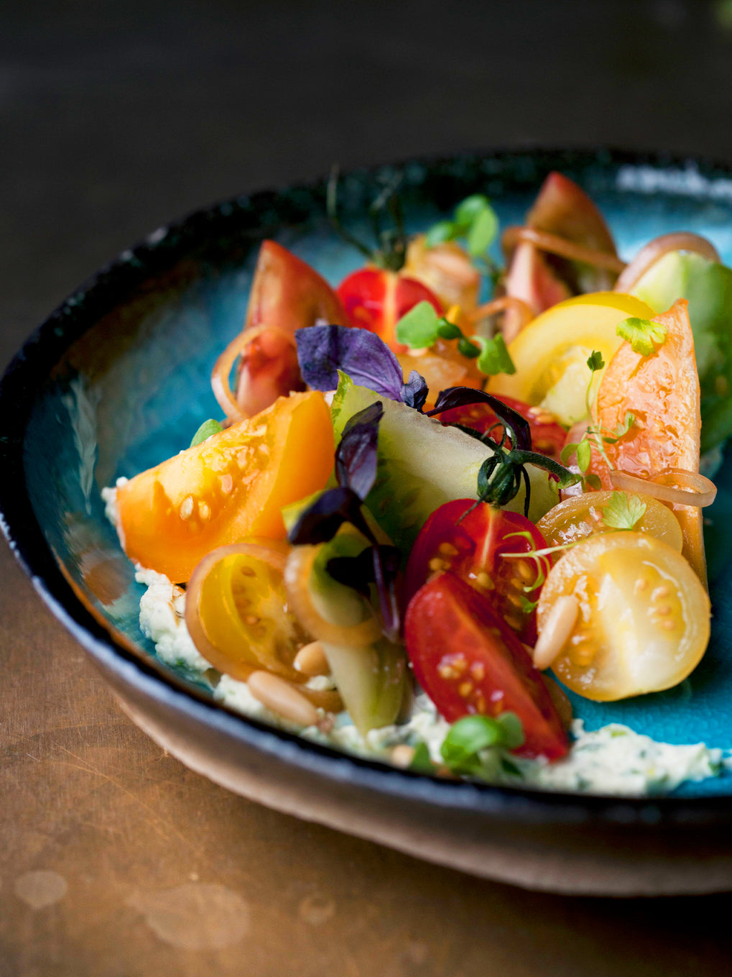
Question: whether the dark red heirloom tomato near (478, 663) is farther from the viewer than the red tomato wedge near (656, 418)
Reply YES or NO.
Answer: NO

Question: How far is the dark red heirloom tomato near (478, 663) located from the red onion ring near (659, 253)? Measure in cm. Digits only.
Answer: 10.9

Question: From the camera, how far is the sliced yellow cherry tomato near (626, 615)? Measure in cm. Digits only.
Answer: 23.1

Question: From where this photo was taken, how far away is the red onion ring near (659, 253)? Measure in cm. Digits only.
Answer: 28.8

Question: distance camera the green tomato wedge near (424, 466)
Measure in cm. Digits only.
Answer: 23.9

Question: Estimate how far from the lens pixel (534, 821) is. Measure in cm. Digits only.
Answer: 19.8

